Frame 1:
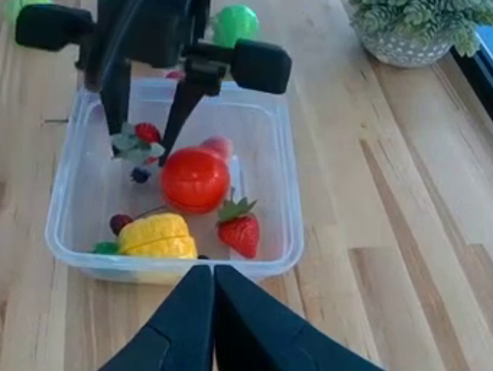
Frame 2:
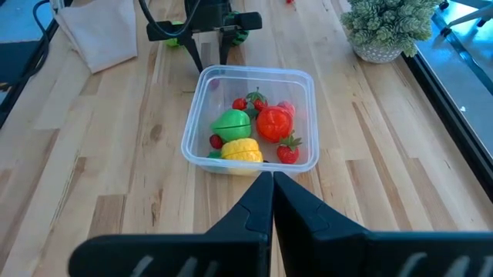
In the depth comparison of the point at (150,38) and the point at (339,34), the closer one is the point at (150,38).
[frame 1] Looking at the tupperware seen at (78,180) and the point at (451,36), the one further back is the point at (451,36).
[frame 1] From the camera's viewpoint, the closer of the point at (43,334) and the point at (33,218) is the point at (43,334).
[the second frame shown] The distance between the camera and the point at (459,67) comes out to 65.1 inches.
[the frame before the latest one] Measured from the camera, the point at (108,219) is 14.7 inches away.
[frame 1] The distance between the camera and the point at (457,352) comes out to 13.9 inches.
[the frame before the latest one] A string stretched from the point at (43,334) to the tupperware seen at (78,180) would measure 4.6 inches.
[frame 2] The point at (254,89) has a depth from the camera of 16.1 inches.
